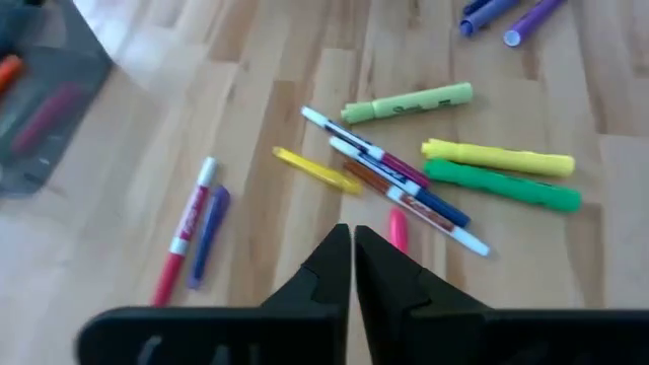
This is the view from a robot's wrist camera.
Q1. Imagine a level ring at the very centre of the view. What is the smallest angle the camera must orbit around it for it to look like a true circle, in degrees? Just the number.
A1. 24

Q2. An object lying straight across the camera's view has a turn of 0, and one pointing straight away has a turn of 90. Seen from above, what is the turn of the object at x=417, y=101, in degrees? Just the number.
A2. 10

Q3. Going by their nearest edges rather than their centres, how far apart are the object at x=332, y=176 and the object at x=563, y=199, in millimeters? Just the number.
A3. 54

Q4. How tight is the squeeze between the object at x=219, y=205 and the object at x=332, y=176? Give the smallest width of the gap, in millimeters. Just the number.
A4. 54

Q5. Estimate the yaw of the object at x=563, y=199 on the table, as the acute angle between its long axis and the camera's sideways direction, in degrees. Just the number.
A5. 18

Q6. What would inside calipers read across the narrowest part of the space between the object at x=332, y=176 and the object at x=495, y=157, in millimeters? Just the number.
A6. 60

